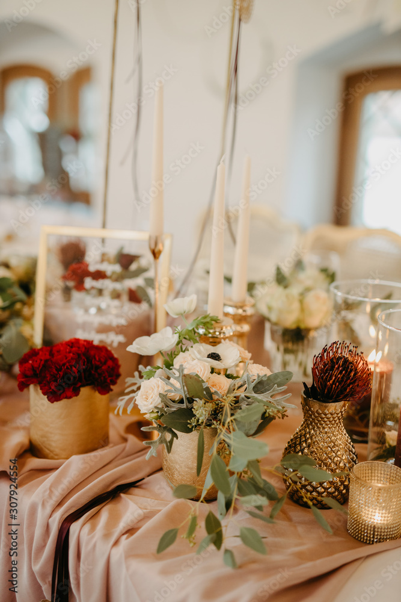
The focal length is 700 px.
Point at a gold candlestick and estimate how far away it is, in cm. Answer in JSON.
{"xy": [156, 254], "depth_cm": 113.5}
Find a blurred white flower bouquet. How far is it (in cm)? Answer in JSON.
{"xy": [297, 316], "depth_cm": 120.9}
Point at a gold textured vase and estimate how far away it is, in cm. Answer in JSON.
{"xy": [322, 450], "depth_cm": 94.2}
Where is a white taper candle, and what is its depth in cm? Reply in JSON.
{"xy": [217, 248], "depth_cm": 103.3}
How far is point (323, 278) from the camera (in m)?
1.35
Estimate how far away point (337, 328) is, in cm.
115.0
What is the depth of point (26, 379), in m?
1.02
